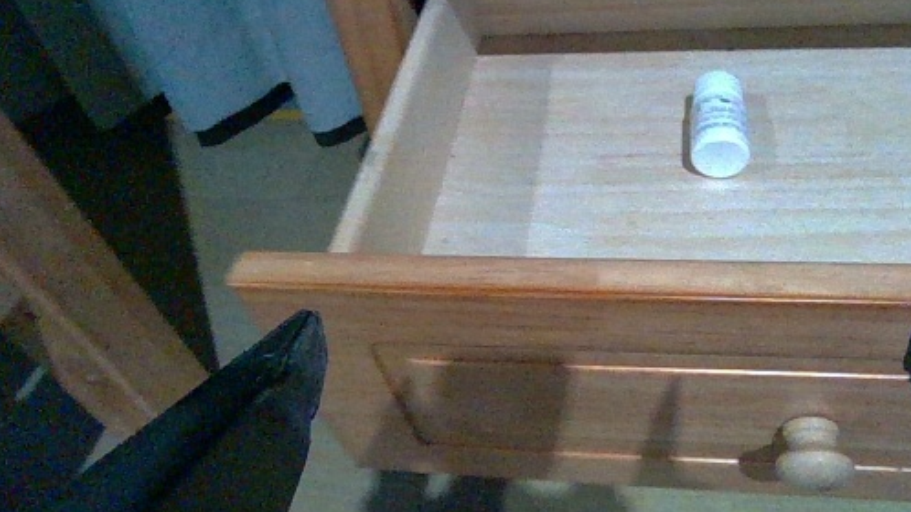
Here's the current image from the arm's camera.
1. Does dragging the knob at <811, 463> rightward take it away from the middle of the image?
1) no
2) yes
2
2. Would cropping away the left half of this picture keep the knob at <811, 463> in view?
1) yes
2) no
1
